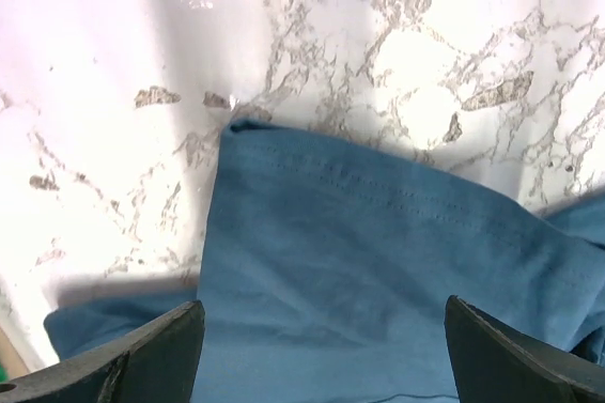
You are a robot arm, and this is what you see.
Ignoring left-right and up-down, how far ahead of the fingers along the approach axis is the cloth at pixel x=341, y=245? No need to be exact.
~4 cm.
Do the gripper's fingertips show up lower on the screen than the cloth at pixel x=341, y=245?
Yes.
